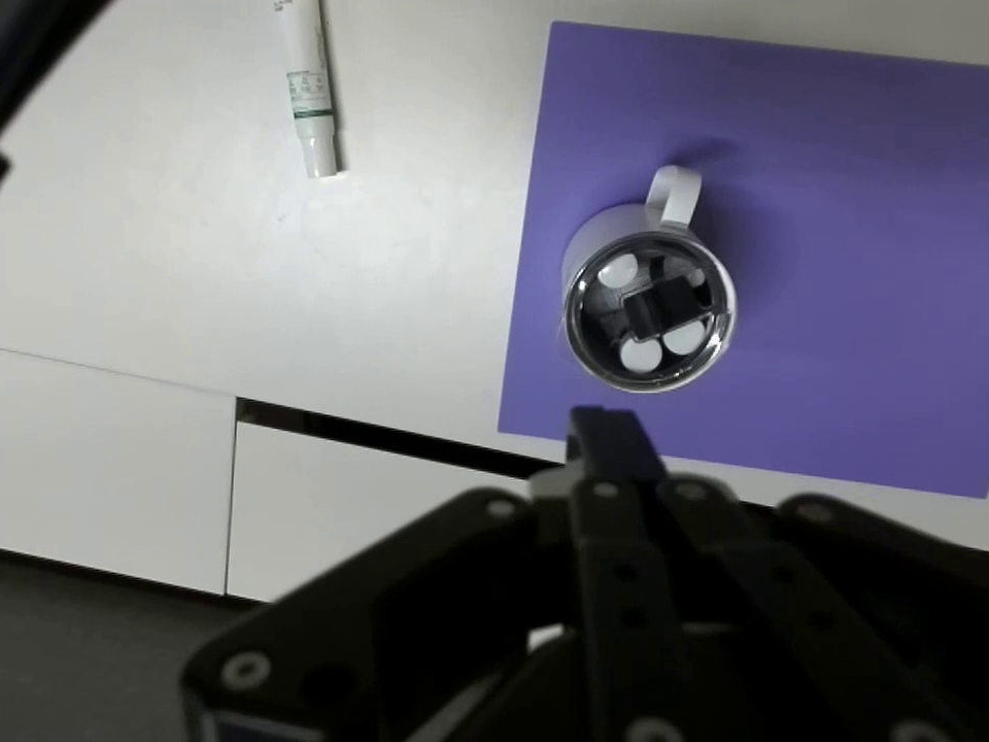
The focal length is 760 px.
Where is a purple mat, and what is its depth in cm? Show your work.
Position in the image: (878, 308)
Edge pixels: (786, 471), (842, 53)
Size in the image = sqrt((842 - 786)**2 + (471 - 53)**2) = 422 px
Physical size ~ 26.0 cm
Distance from the camera = focal length * physical size / size in the image = 760 * 26.0 / 422 = 46.8 cm
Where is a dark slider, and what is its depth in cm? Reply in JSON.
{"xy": [664, 306], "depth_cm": 38.1}
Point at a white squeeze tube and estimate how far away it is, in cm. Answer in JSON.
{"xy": [310, 90], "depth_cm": 43.5}
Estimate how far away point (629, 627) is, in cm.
8.7
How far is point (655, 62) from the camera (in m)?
0.427
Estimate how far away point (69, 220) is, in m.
0.500
